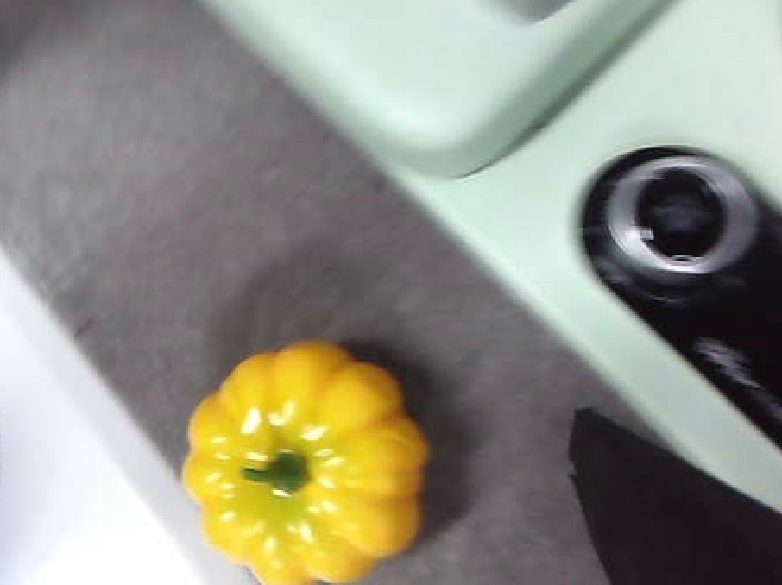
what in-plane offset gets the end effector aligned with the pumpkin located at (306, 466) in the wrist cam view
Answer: right by 0.7 centimeters and down by 8.3 centimeters
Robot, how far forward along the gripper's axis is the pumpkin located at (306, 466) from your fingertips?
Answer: 10.4 centimeters
